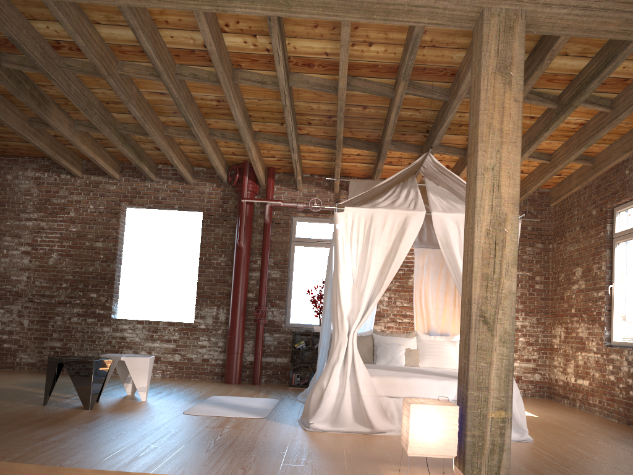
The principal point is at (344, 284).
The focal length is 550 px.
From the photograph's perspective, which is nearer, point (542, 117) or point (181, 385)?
point (542, 117)

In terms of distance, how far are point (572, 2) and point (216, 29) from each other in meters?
2.90

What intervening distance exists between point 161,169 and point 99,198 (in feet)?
3.56

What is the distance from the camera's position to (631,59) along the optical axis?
16.6 feet

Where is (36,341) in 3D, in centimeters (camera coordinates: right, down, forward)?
(-478, 89, 849)

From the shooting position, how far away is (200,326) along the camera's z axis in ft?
28.1

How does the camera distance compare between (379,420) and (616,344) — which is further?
(616,344)

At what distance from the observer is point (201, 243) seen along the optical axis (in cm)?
867

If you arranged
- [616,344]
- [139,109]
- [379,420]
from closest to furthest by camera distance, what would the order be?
[379,420] → [139,109] → [616,344]

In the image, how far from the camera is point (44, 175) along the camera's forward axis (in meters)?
8.68

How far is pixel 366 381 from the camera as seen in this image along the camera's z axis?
5.15m

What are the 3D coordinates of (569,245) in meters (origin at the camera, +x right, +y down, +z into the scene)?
(3.38, -0.58, 8.18)

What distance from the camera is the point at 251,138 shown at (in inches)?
278

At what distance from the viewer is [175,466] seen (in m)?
3.51

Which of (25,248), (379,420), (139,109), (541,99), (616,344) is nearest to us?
(379,420)

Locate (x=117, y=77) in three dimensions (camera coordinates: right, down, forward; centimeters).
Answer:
(-232, -212, 559)

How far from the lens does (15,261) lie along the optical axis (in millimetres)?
8573

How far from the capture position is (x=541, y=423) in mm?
6051

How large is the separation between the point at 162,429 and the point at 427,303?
3.96 meters

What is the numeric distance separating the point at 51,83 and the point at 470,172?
5076 millimetres

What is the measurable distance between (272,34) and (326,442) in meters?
3.40

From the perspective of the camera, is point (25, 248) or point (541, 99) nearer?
point (541, 99)

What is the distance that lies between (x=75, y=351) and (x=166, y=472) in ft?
19.7
